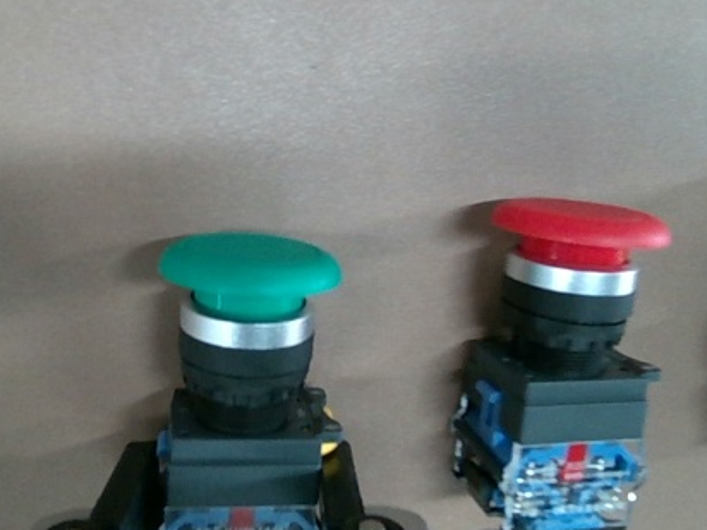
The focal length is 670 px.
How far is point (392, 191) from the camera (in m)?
0.162
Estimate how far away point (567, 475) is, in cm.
15.0
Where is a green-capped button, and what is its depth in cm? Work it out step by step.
Position in the image: (244, 275)
Edge pixels: (163, 277), (340, 277)
Size in the image = 340 - 163 = 177 px
Real size ≈ 3.6 cm
Distance = focal length · real size / size in the image = 670 · 3.6 / 177 = 13.6 cm
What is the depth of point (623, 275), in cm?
14.5
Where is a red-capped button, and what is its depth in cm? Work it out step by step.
Position in the image: (579, 235)
Edge pixels: (502, 227), (667, 244)
Size in the image = √((667 - 502)² + (244 - 227)²) = 166 px
Real size ≈ 3.5 cm
Distance = focal length · real size / size in the image = 670 · 3.5 / 166 = 14.1 cm
